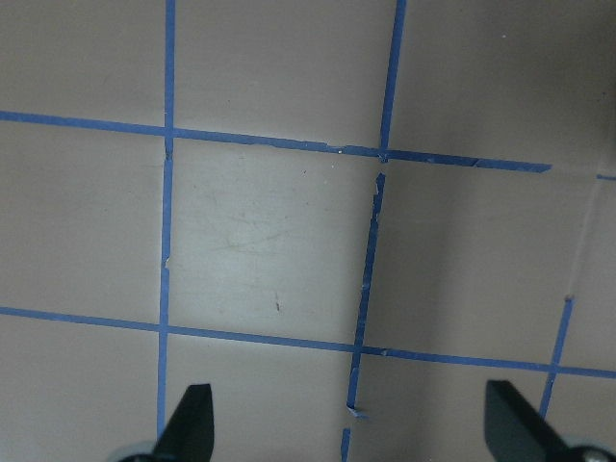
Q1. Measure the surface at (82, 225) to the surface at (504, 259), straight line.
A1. 50.1 cm

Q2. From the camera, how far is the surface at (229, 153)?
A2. 50.5 cm

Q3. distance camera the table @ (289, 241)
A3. 52.6 cm

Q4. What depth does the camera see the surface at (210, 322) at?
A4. 55.4 cm

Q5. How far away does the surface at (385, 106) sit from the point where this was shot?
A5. 48.7 cm

